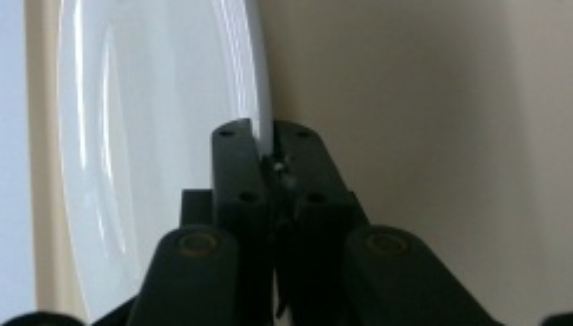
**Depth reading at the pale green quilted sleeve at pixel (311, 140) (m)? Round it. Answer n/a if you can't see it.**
n/a

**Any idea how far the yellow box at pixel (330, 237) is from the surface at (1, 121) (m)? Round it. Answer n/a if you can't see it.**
n/a

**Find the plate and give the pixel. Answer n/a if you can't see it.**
(156, 81)

